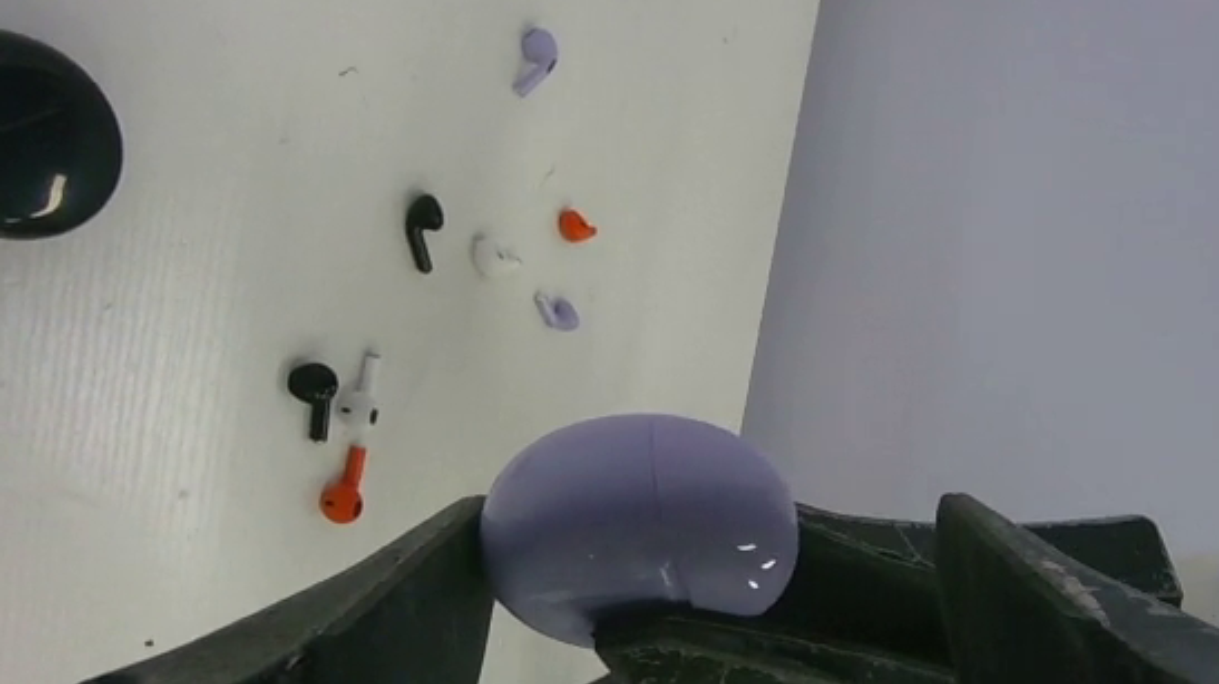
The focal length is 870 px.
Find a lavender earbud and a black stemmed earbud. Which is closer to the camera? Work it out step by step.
Lavender earbud: at (538, 45), depth ≈ 40.4 cm
Black stemmed earbud: at (308, 382), depth ≈ 31.6 cm
Comparison: 31.6 < 40.4
Closer to the camera: black stemmed earbud
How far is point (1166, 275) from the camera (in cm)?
73.3
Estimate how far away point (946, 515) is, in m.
0.141
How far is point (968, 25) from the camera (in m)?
0.802
